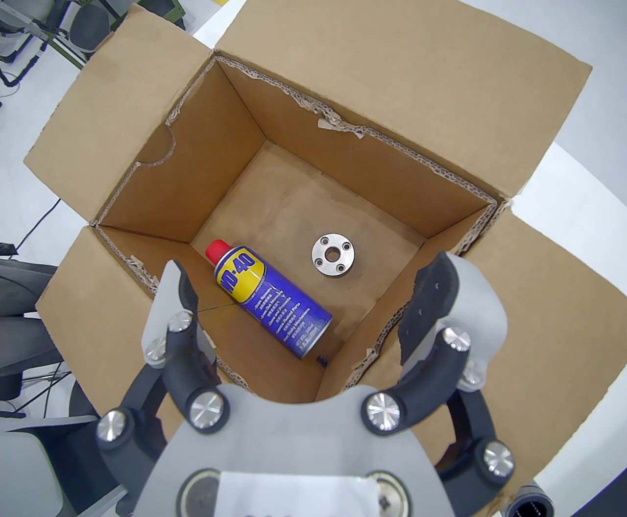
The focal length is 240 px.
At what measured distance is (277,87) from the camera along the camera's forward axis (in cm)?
21.3

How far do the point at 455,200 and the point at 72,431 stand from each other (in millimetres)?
911

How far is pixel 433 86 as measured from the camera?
0.551 feet

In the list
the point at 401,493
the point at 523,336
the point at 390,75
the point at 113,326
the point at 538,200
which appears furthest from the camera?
the point at 538,200

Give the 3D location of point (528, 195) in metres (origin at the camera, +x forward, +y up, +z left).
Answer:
(0.282, 0.074, -0.293)

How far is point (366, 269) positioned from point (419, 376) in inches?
10.21

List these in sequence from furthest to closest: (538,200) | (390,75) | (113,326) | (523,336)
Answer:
(538,200), (113,326), (390,75), (523,336)

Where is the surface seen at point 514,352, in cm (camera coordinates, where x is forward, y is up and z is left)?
(14.1, -6.6, -13.6)

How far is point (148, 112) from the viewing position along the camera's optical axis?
0.238 metres

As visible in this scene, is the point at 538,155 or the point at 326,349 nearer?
the point at 538,155

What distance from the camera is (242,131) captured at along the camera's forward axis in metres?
0.329

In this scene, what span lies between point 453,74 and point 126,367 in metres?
0.365

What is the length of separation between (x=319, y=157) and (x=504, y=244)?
228mm

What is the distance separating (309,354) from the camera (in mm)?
313

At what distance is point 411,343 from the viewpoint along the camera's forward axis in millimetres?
86

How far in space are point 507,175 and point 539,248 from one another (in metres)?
0.054

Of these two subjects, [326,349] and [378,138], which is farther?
[326,349]

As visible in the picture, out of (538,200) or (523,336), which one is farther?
(538,200)

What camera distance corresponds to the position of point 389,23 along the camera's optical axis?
0.178 meters

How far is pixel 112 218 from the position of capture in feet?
0.840

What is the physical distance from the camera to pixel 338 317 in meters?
0.322

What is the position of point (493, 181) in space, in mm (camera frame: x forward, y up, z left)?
(156, 49, -133)

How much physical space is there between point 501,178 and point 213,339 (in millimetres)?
267
